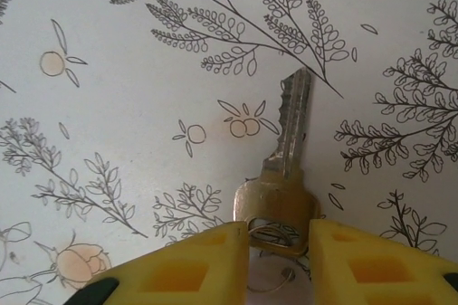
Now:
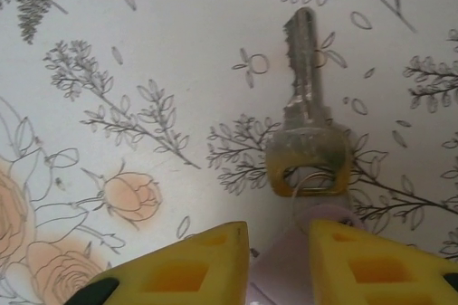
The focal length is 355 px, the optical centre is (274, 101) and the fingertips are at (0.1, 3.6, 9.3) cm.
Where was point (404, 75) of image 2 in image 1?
[335, 139]
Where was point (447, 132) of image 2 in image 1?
[381, 193]
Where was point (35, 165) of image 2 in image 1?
out of view
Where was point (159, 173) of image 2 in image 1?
[109, 243]
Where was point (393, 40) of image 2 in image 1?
[322, 105]
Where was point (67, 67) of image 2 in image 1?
[17, 143]
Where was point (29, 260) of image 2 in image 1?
out of view
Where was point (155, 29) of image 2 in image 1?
[98, 104]
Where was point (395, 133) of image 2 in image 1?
[330, 196]
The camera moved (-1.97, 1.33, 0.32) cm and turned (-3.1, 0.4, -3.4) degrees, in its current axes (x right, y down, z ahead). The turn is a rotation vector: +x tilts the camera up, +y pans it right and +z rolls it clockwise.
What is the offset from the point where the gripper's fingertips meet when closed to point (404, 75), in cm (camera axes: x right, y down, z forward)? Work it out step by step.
Same point in image 1: (335, 139)
Lens distortion: small
Without the rotation = (335, 139) rotated by (3.1, -0.4, 3.4) degrees = (330, 123)
Parallax in x = 330 − 404 = -74 px
Pixels from centre = 330 − 274 = 56 px
Depth = (focal length × move right − pixels from centre × move ahead) ÷ parallax = (355 × (-1.97) − 56 × 0.32) ÷ (-74) = (-699.35 − 17.92) ÷ (-74) = -717.27 ÷ (-74) = 9.7 cm
Right of the camera = (x − centre x) × depth ÷ focal length = (404 − 274) × 9.7 ÷ 355 = 3.6 cm
Down from the camera = (y − centre y) × depth ÷ focal length = (75 − 101) × 9.7 ÷ 355 = -0.7 cm
From the fingertips = (right, down, depth) − fingertips = (3.6, -0.7, 9.7) − (0.1, 3.6, 9.3) = (3.5, -4.3, 0.4) cm
If I closed now, would that point be between the fingertips? no
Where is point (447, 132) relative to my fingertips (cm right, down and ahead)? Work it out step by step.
Same point in image 1: (381, 193)
Lens distortion: small
Without the rotation = (381, 193) rotated by (3.1, -0.4, 3.4) degrees = (372, 179)
Parallax in x = 372 − 447 = -75 px
Pixels from centre = 372 − 274 = 98 px
Depth = (focal length × move right − pixels from centre × move ahead) ÷ parallax = (355 × (-1.97) − 98 × 0.32) ÷ (-75) = (-699.35 − 31.36) ÷ (-75) = -730.71 ÷ (-75) = 9.7 cm
Right of the camera = (x − centre x) × depth ÷ focal length = (447 − 274) × 9.7 ÷ 355 = 4.7 cm
Down from the camera = (y − centre y) × depth ÷ focal length = (132 − 101) × 9.7 ÷ 355 = 0.8 cm
From the fingertips = (right, down, depth) − fingertips = (4.7, 0.8, 9.7) − (0.1, 3.6, 9.3) = (4.6, -2.8, 0.4) cm
If I closed now, would that point be between the fingertips? no
